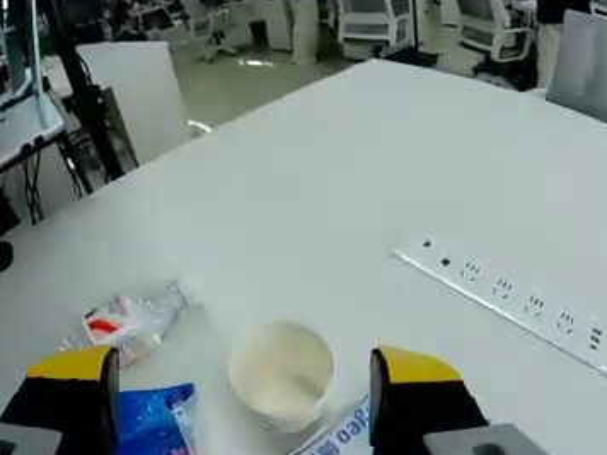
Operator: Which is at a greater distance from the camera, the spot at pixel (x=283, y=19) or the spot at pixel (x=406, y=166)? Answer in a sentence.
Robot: It's the spot at pixel (x=283, y=19).
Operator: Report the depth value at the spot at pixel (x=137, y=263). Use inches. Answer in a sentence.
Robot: It's roughly 16.3 in from the lens.
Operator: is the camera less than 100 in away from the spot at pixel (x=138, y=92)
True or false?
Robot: True.
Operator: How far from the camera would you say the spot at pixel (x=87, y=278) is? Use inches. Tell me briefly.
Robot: Maybe 15.6 in.
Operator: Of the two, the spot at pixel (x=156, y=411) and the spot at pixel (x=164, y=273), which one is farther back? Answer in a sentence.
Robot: The spot at pixel (x=164, y=273) is more distant.
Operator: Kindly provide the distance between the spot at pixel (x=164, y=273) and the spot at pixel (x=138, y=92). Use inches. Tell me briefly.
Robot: Roughly 68.1 in in a straight line.
